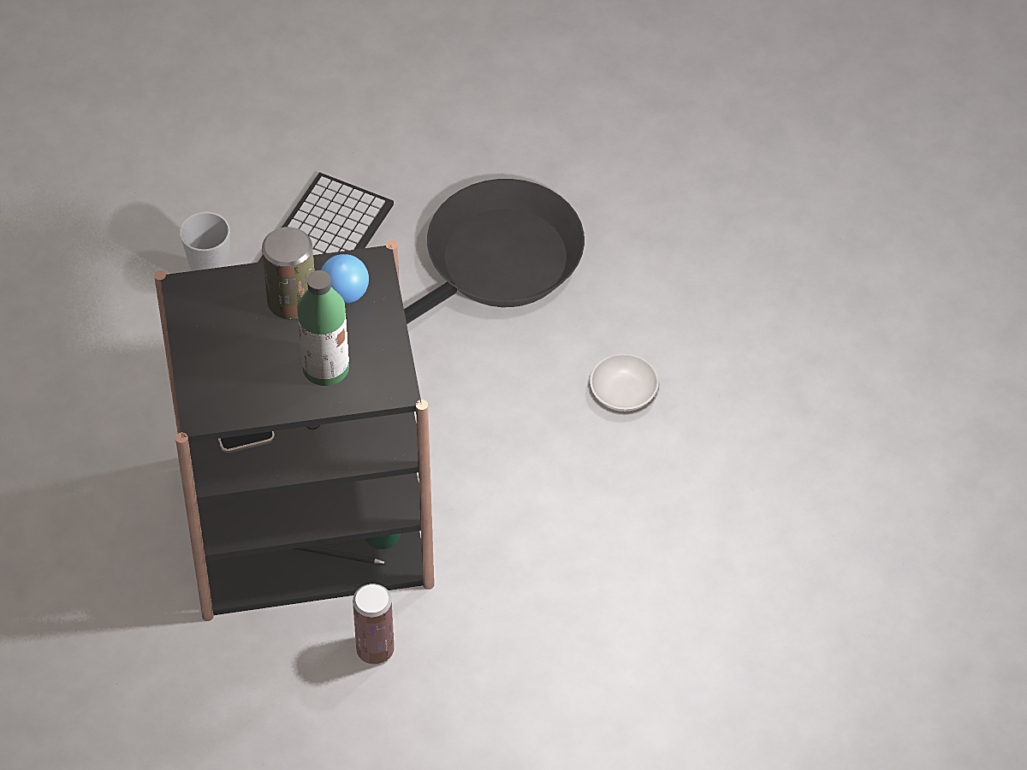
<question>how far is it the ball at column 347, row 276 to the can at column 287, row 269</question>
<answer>Around 0.10 meters, point to point.</answer>
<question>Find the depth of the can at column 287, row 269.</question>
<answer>The depth is 4.05 meters.</answer>
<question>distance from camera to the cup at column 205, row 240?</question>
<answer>That's 4.71 meters.</answer>
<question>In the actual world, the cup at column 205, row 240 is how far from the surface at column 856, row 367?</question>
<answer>1.00 meters</answer>
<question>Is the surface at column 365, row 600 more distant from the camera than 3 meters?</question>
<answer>yep</answer>
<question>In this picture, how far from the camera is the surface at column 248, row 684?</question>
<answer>4.32 meters, roughly.</answer>
